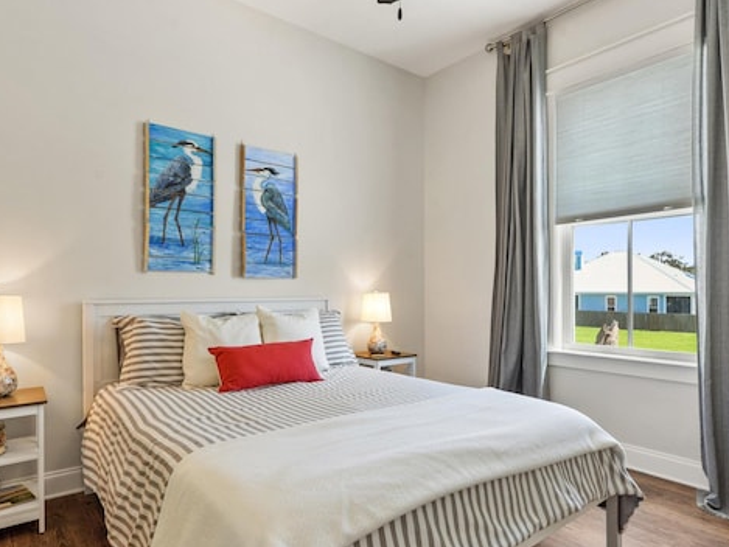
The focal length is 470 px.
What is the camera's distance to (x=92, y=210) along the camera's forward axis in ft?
8.97

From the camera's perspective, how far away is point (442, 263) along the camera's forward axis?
4.17m

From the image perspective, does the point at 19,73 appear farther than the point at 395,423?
Yes

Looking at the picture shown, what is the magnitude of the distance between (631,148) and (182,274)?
9.65ft

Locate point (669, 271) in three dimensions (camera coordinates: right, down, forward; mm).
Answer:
(1855, -12, 2802)

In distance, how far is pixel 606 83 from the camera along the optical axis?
10.1 ft

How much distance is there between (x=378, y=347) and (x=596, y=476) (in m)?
2.02

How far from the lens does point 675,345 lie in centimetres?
275

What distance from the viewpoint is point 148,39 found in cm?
294

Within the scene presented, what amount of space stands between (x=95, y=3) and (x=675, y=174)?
348cm

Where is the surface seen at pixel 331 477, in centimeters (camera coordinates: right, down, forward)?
(-9, 54, 123)

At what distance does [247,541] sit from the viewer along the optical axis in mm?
1058

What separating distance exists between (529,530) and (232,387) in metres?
1.51

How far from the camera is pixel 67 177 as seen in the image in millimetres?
2665

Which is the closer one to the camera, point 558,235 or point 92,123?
point 92,123

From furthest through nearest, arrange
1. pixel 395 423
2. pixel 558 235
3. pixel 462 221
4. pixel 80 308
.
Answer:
pixel 462 221, pixel 558 235, pixel 80 308, pixel 395 423

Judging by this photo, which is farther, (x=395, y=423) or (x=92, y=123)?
(x=92, y=123)

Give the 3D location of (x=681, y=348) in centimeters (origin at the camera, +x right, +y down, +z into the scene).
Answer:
(189, 45, 272)

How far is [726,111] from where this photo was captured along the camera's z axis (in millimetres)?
2369

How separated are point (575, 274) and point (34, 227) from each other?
3.35 meters

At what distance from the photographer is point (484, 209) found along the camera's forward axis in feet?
12.5

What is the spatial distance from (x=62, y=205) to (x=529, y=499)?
272 cm

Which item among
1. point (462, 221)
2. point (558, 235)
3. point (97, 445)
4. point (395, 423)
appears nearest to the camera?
point (395, 423)
